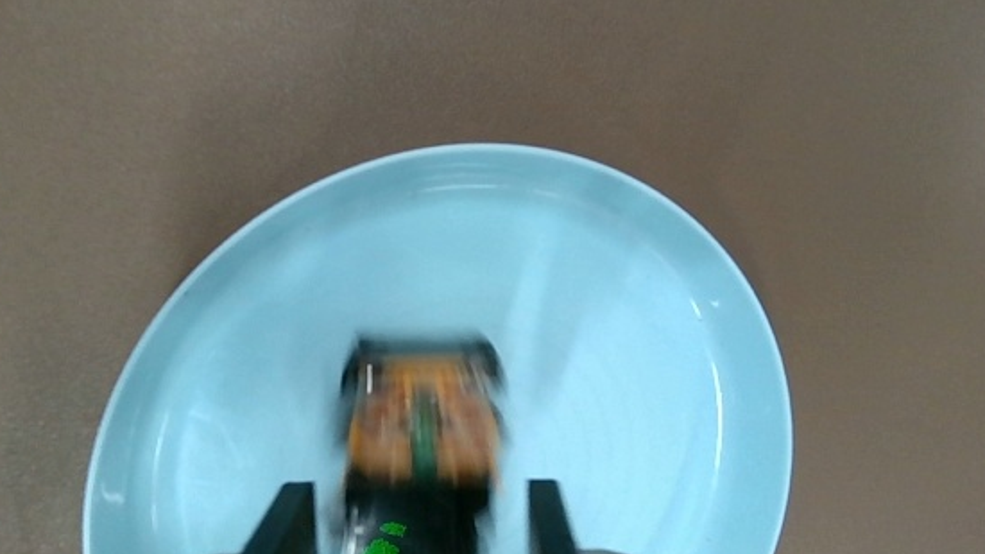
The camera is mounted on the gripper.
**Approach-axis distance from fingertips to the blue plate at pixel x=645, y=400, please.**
around 1.5 inches

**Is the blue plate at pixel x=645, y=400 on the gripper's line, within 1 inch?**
nope

